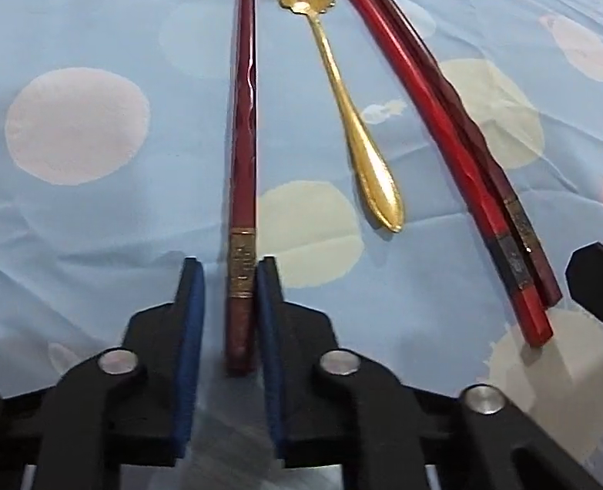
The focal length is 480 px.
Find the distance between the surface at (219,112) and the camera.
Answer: 148 mm
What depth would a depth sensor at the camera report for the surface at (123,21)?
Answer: 153 mm
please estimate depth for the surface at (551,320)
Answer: 147 mm
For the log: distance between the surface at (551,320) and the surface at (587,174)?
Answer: 68 mm
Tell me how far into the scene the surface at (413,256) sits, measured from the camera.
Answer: 145 mm
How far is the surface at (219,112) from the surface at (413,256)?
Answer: 78 mm
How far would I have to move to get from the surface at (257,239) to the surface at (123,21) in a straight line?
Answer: 98 mm
